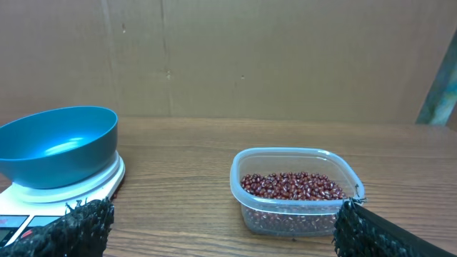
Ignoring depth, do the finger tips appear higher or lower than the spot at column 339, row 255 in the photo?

Higher.

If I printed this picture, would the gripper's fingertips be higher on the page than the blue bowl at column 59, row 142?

No.

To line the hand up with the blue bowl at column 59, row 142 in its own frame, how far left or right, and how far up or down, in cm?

Left 29.5 cm, then down 12.0 cm.

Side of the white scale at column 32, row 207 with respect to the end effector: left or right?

Left.

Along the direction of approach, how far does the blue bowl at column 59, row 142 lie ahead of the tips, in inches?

11.1 in.

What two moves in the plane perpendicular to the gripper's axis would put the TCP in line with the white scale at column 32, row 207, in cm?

Left 26.0 cm, then down 15.3 cm.

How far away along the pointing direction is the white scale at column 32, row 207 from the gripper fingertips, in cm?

16.1 cm.

